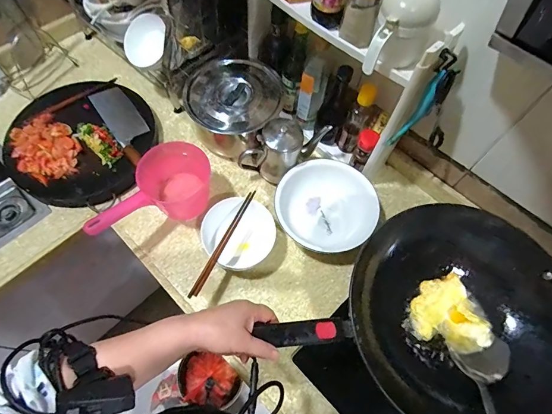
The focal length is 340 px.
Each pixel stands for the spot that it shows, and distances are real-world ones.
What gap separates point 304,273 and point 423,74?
0.424 m

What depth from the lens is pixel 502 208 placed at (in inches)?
28.55

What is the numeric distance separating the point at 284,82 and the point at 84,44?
2.029ft

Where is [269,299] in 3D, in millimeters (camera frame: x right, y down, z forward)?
(-14, 190, 697)

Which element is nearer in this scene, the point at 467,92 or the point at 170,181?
the point at 467,92

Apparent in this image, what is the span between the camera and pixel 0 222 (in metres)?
0.949

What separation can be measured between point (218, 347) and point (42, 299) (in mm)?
746

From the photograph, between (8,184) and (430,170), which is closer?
(430,170)

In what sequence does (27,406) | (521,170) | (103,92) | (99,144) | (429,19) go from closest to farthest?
(27,406), (429,19), (521,170), (99,144), (103,92)

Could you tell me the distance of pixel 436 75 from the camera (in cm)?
55.0

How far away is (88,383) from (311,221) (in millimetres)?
525

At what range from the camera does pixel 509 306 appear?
2.007ft

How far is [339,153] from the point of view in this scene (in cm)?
86.2

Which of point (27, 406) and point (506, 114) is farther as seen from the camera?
point (506, 114)

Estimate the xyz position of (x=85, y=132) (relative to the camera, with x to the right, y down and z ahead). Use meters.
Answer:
(-0.439, -0.172, 0.774)

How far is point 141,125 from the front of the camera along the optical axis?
32.03 inches

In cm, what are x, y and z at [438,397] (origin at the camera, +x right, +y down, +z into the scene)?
(28.4, 33.4, 60.9)

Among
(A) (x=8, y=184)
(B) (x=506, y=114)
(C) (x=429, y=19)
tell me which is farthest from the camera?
(A) (x=8, y=184)

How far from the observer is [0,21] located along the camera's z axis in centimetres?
78.3

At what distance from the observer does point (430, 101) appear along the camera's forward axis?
0.577m

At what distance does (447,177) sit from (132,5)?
2.904 feet

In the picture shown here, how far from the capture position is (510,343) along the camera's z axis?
23.54 inches
